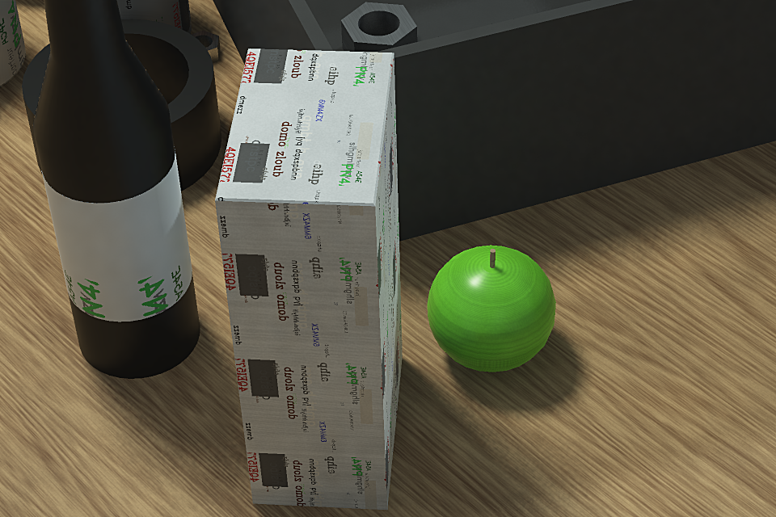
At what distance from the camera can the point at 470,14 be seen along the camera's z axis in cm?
105.3

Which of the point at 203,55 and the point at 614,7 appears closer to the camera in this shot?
the point at 614,7

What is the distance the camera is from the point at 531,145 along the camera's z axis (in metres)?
0.904

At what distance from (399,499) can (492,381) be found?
83mm

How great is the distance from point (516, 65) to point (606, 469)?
0.203m

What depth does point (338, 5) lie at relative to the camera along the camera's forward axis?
1062 mm

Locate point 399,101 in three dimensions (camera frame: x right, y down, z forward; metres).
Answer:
(0.006, -0.076, 0.854)

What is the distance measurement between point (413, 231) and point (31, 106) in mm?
211

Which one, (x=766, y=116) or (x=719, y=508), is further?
(x=766, y=116)

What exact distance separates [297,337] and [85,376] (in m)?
0.179

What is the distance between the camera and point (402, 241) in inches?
36.12

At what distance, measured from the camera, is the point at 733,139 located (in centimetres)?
95.5

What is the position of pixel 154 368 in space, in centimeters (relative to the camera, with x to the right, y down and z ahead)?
(-11.2, 5.3, 85.1)

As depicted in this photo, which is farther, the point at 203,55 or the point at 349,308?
the point at 203,55

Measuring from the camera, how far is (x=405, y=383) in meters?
0.847

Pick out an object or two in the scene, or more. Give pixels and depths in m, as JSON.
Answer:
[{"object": "nut", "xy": [377, 27], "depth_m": 1.032}]

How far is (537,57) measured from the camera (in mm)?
866

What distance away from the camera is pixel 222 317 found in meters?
0.882
